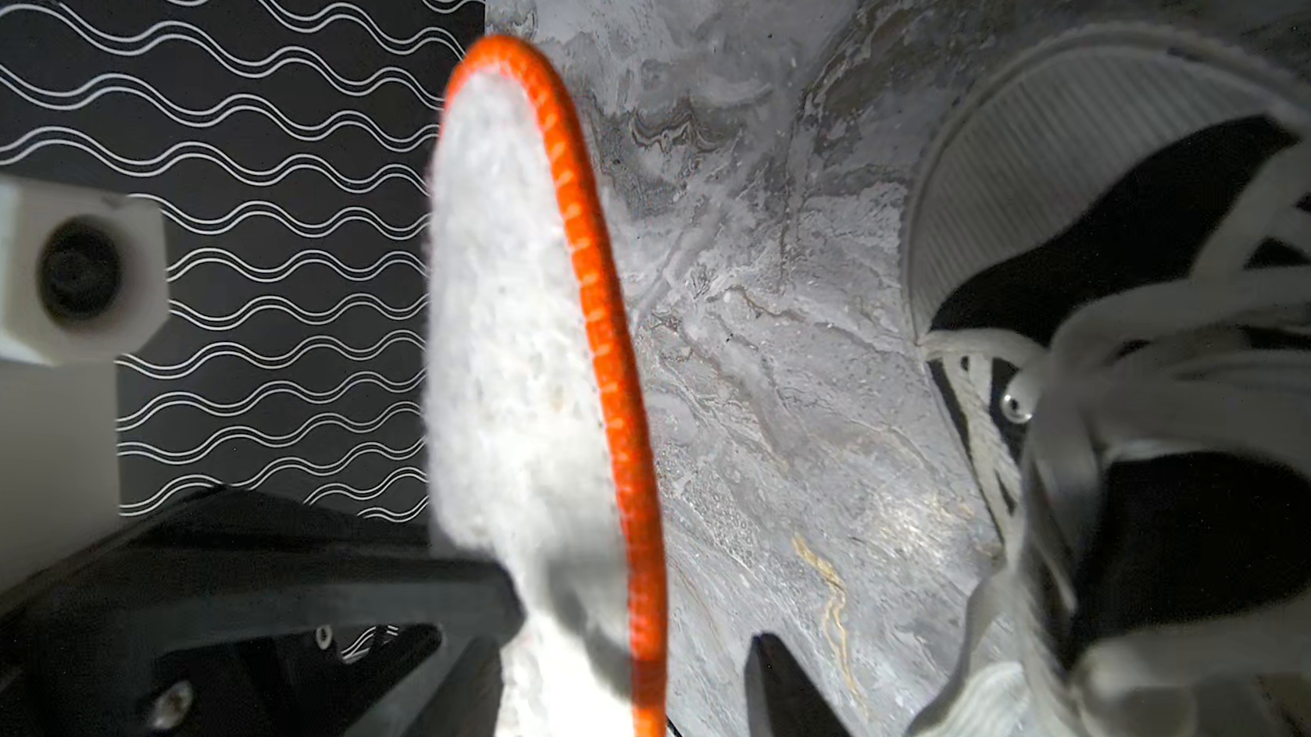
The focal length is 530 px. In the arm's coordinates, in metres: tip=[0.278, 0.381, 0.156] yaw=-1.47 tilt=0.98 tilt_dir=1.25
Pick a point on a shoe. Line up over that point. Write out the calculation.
Shoe: pixel (1153, 214)
Going straight down, the gripper lands at: (969, 499)
Offset right in the picture ~ 0.045 m
Offset up in the picture ~ 0.079 m
Picture right, in the arm's axes = (cos(yaw), sin(yaw)) = (cos(-1.47), sin(-1.47)) = (0.101, -0.995)
Picture up, in the arm's axes = (-sin(yaw), cos(yaw)) = (0.995, 0.101)
Move = offset right * picture right + offset up * picture up = 0.045 * (0.101, -0.995) + 0.079 * (0.995, 0.101) = (0.083, -0.037) m
New position = tip + move = (0.278, 0.381) + (0.083, -0.037) = (0.361, 0.344) m
Distance to move = sqrt(0.083**2 + (-0.037)**2) = 0.091 m
Already lined up (within 0.02 m)? 0.091 >= 0.02, so no
